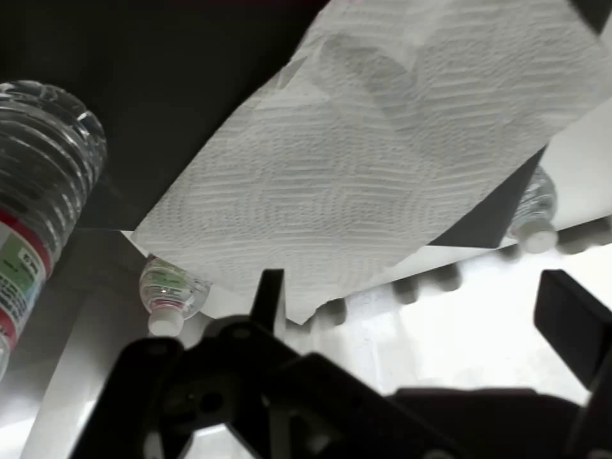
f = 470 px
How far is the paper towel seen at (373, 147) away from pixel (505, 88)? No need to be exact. 8 cm
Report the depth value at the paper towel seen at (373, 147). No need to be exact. 27 cm
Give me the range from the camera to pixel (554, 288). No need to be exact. 14 cm
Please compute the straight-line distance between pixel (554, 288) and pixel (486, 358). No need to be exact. 51 cm
